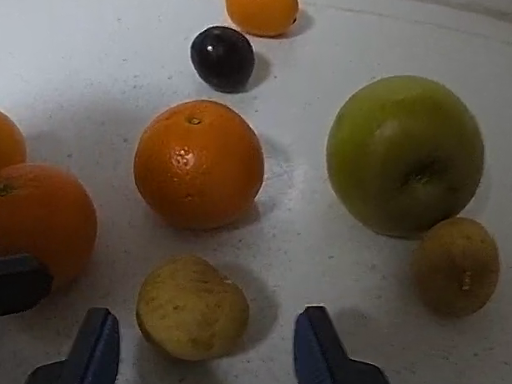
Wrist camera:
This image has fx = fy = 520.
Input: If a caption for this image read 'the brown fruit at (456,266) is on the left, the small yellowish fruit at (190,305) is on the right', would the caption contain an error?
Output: yes
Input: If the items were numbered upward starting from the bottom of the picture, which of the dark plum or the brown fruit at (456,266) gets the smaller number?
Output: the brown fruit
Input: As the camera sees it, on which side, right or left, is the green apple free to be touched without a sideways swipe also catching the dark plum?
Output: right
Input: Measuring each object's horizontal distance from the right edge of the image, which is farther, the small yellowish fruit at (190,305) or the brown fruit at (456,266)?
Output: the small yellowish fruit
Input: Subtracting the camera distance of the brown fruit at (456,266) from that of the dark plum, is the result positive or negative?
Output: positive
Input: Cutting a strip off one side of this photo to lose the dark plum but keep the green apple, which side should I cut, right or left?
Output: left
